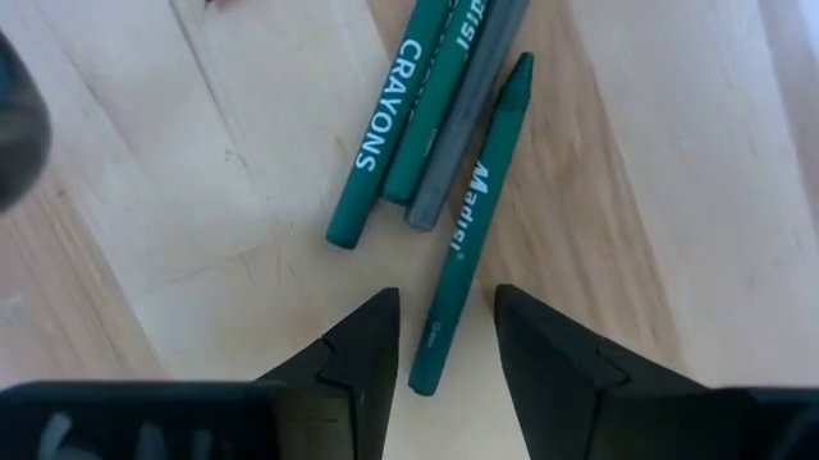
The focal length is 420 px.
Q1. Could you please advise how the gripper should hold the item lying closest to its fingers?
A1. Gently, so it doesn't snap

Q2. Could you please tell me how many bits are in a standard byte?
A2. Eight bits

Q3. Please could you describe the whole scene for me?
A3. A black two-fingered gripper is positioned over a pale wooden surface, with a green crayon between its fingers. Two more green crayons and a grey one lie side by side near the top. A dark, rounded object is partly visible at the left edge, and a bit of something red shows at the top.

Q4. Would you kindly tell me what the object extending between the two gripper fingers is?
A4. A green crayon

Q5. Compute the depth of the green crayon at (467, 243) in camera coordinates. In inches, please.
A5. 4.0 inches

